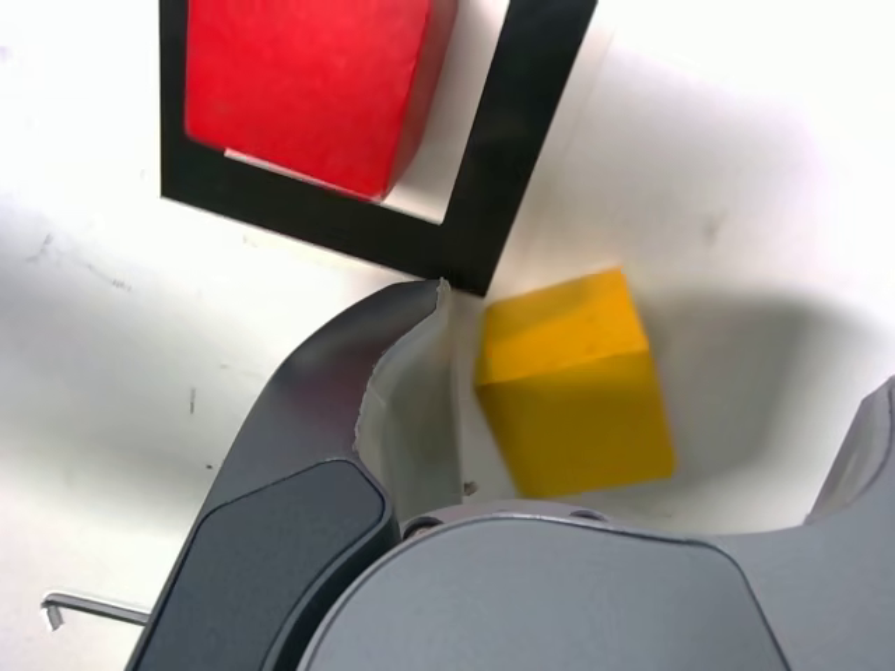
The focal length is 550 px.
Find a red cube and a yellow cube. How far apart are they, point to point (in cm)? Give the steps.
Red cube: pixel (309, 84), depth ≈ 9.5 cm
Yellow cube: pixel (574, 385), depth ≈ 12.4 cm
Difference in the image plane ≈ 7.6 cm
Depth difference = 12.4 − 9.5 = 2.9 cm
Distance = √(difference in the image plane² + depth difference²) = √(7.6² + 2.9²) = 8.1 cm
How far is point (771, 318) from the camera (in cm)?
14.9
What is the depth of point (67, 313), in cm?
18.2
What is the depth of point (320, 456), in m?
0.077
